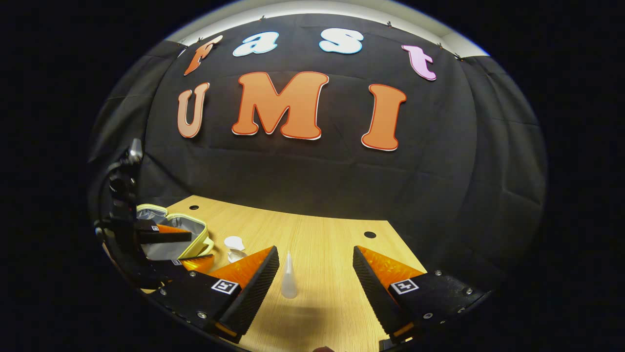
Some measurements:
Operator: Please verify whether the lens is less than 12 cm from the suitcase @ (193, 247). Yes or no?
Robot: no
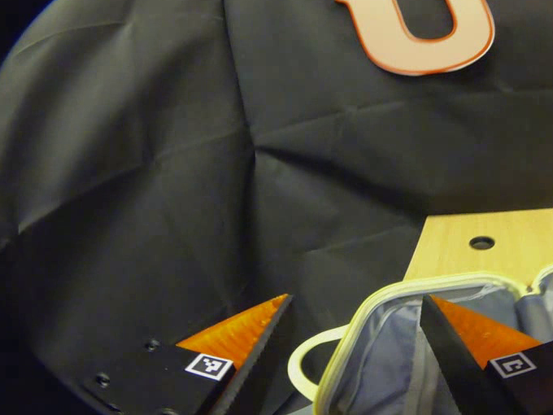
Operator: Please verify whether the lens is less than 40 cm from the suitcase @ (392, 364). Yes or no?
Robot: yes
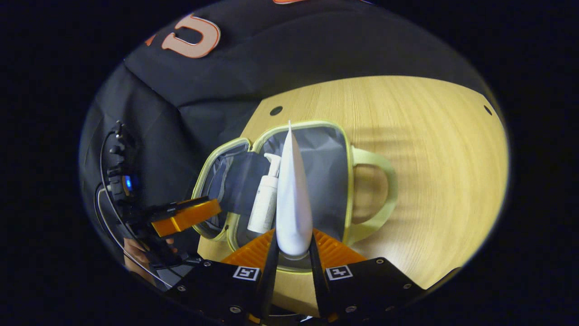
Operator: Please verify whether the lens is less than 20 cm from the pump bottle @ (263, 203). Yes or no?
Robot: no
